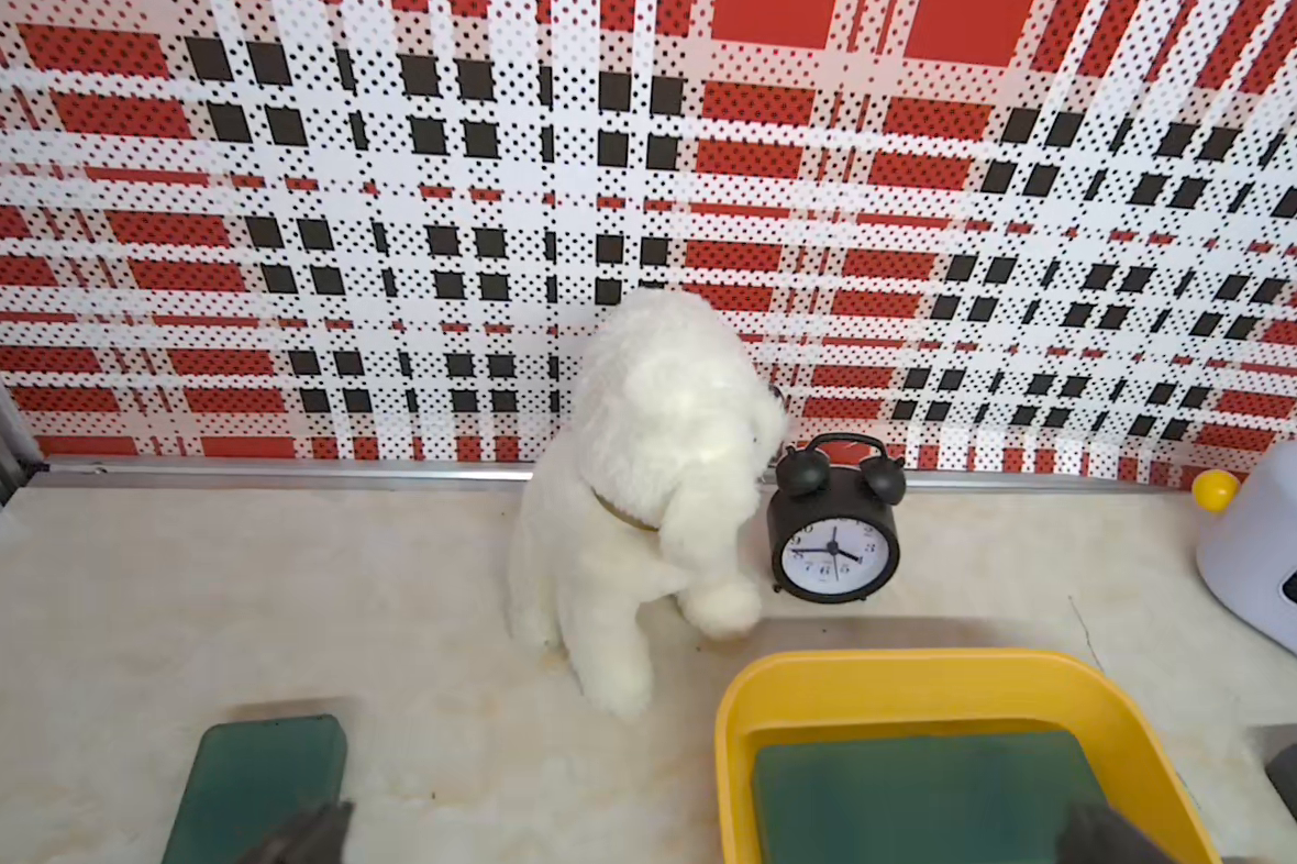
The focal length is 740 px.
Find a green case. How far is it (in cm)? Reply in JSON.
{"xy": [907, 810], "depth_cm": 39.6}
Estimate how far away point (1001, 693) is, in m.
0.439
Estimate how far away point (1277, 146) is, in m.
0.498
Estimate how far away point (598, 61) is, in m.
0.425
